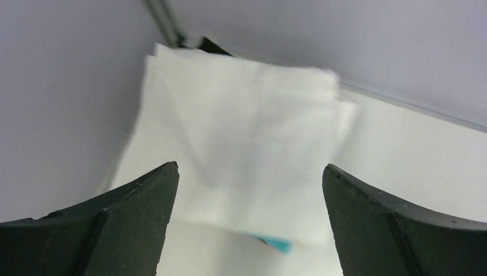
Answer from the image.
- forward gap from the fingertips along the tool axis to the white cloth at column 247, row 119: 144 mm
